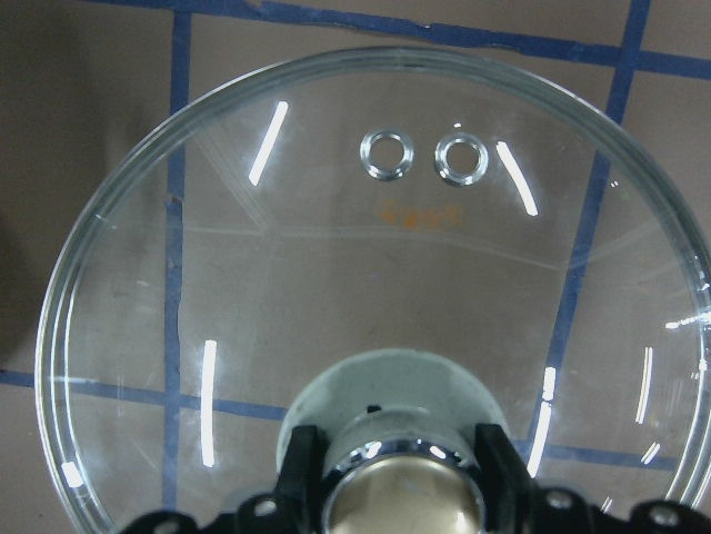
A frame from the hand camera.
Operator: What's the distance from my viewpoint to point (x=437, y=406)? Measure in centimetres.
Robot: 15.0 centimetres from the camera.
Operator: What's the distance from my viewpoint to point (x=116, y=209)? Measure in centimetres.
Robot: 18.5 centimetres from the camera.
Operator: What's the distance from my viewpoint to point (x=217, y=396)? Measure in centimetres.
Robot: 33.1 centimetres from the camera.
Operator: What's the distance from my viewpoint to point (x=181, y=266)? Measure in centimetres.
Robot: 30.6 centimetres from the camera.
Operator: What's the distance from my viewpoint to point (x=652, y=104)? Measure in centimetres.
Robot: 27.4 centimetres from the camera.
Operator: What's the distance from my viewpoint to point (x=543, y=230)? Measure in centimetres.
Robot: 29.5 centimetres from the camera.
